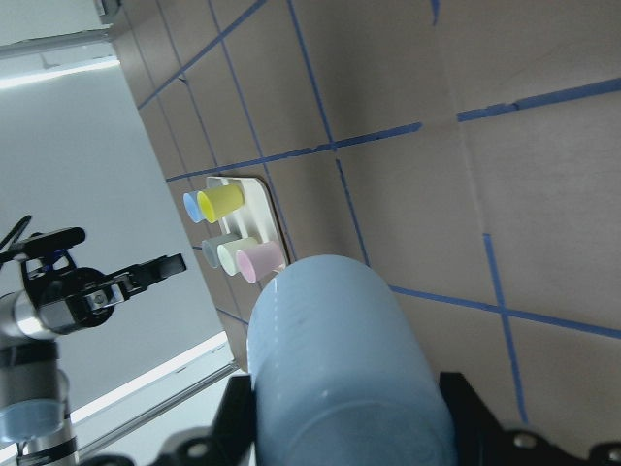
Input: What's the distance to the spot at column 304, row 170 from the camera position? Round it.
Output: 31 inches.
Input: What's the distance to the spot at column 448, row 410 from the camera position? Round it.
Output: 5 inches.
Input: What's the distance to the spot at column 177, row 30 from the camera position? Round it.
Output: 39 inches.
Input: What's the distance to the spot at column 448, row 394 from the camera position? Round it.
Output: 6 inches.
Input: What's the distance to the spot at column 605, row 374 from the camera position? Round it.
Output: 19 inches.
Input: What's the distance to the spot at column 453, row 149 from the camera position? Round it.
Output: 20 inches.
